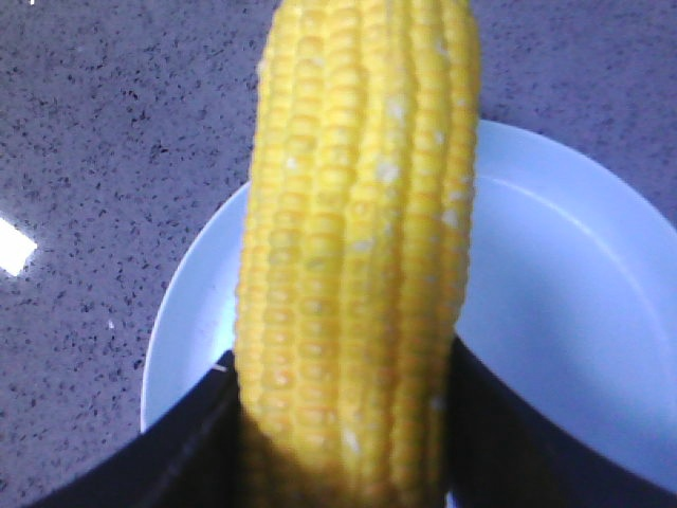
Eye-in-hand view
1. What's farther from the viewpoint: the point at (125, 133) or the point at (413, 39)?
point at (125, 133)
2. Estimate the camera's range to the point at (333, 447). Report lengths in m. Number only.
0.082
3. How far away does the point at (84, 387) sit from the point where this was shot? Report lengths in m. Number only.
0.203
